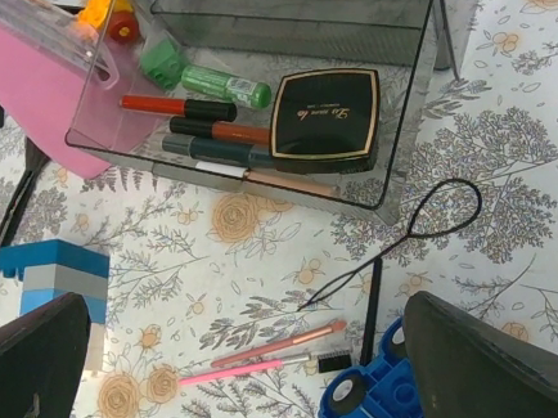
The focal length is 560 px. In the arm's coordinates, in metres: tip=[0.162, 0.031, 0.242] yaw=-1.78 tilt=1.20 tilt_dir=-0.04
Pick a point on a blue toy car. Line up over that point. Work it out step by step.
Blue toy car: at (369, 407)
Where the gripper would land: (387, 355)
Gap right in the image ≈ -0.014 m
Gap up in the image ≈ -0.029 m
Image right, in the arm's axes = (cos(yaw), sin(yaw)) = (cos(-1.78), sin(-1.78)) = (-0.208, -0.978)
Image up, in the arm's axes = (-sin(yaw), cos(yaw)) = (0.978, -0.208)
Move = gap right × image right + gap up × image up = -0.014 × (-0.208, -0.978) + (-0.029) × (0.978, -0.208) = (-0.025, 0.020) m
New position = tip + move = (0.162, 0.031) + (-0.025, 0.020) = (0.137, 0.051) m
Distance to move = √((-0.025)² + 0.020²) = 0.032 m
Lined up to begin with (within 0.02 m)? 0.032 ≥ 0.02, so no
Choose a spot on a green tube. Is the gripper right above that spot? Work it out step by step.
Green tube: at (207, 81)
Where the gripper would land: (387, 355)
Gap right in the image ≈ -0.106 m
Gap up in the image ≈ 0.192 m
Image right, in the arm's axes = (cos(yaw), sin(yaw)) = (cos(-1.78), sin(-1.78)) = (-0.208, -0.978)
Image up, in the arm's axes = (-sin(yaw), cos(yaw)) = (0.978, -0.208)
Move = gap right × image right + gap up × image up = -0.106 × (-0.208, -0.978) + 0.192 × (0.978, -0.208) = (0.210, 0.064) m
New position = tip + move = (0.162, 0.031) + (0.210, 0.064) = (0.372, 0.095) m
Distance to move = √(0.210² + 0.064²) = 0.220 m
Lined up (within 0.02 m)? 0.220 ≥ 0.02, so no
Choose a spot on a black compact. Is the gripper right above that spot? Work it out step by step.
Black compact: at (328, 98)
Where the gripper would land: (387, 355)
Gap right in the image ≈ -0.018 m
Gap up in the image ≈ 0.154 m
Image right, in the arm's axes = (cos(yaw), sin(yaw)) = (cos(-1.78), sin(-1.78)) = (-0.208, -0.978)
Image up, in the arm's axes = (-sin(yaw), cos(yaw)) = (0.978, -0.208)
Move = gap right × image right + gap up × image up = -0.018 × (-0.208, -0.978) + 0.154 × (0.978, -0.208) = (0.154, -0.014) m
New position = tip + move = (0.162, 0.031) + (0.154, -0.014) = (0.316, 0.017) m
Distance to move = √(0.154² + (-0.014)²) = 0.155 m
Lined up (within 0.02 m)? 0.155 ≥ 0.02, so no
